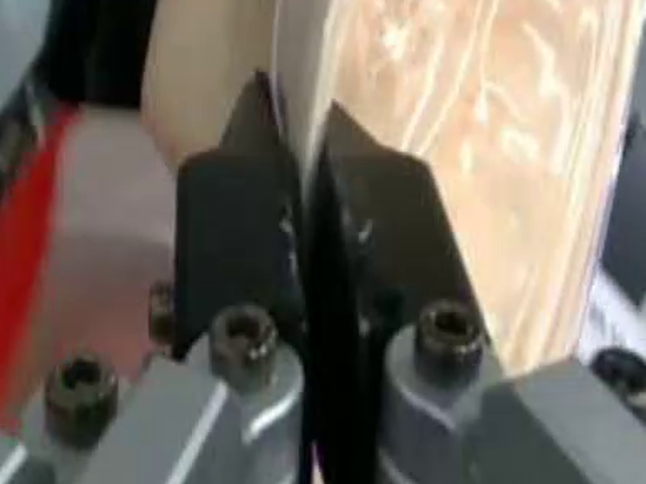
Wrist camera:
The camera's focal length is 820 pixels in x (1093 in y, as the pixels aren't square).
* **depth to the point at [393, 354]:** 10 cm.
* **3D distance between the point at [463, 80] and the point at [591, 481]:** 12 cm.
* **distant one of the point at [451, 55], the point at [167, 426]:** The point at [451, 55].
* **nearer to lens (the point at [556, 473] / the point at [444, 319]):** The point at [556, 473].
